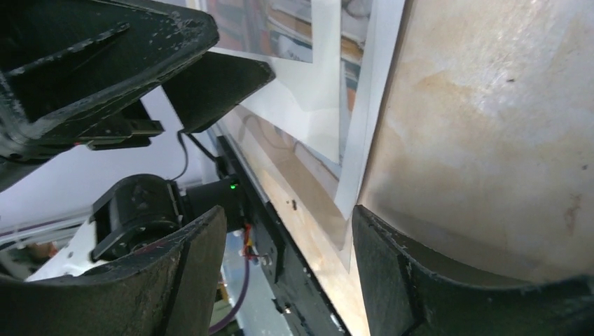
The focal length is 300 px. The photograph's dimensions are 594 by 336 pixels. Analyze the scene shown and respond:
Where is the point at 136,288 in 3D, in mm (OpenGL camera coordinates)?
(-34, -25, -64)

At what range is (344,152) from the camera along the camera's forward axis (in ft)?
0.514

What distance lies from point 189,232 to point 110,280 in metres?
0.045

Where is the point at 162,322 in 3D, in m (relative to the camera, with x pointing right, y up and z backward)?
(-0.034, -0.038, -0.076)

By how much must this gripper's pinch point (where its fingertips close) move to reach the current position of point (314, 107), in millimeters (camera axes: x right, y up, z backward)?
(14, 56, -23)

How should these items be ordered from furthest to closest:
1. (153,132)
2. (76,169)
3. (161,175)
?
(161,175) > (76,169) > (153,132)

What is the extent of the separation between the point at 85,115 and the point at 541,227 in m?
0.160

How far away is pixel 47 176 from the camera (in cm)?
54.0

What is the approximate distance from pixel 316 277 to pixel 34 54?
0.221 m

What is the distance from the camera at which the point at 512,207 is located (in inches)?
3.46

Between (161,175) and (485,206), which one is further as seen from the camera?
(161,175)

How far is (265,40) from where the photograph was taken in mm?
209

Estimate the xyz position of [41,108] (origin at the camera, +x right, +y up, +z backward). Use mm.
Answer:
(-100, 24, -117)

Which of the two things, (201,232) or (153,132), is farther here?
(153,132)

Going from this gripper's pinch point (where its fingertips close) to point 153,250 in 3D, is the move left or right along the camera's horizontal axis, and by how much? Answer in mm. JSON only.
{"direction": "left", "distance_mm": 39}

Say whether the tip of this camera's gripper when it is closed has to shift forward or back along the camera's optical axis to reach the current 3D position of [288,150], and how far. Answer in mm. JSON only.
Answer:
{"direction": "forward", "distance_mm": 73}

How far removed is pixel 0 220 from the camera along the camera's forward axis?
1.795ft

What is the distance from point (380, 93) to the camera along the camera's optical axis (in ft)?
0.400

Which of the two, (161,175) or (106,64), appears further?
(161,175)

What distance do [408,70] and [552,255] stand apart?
0.072 meters

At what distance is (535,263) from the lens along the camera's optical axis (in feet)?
0.282

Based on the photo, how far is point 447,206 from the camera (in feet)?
0.357

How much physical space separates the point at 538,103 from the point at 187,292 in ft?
0.363

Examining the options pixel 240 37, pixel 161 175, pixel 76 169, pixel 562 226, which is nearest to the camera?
pixel 562 226

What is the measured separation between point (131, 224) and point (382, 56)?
0.850 ft

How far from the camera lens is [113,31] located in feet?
0.388

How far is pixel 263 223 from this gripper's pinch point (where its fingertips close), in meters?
0.159
